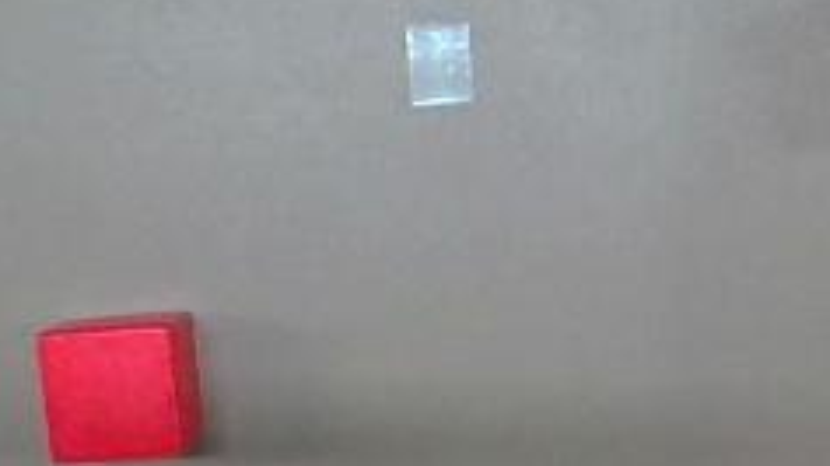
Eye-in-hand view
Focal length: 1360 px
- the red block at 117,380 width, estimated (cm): 5.6
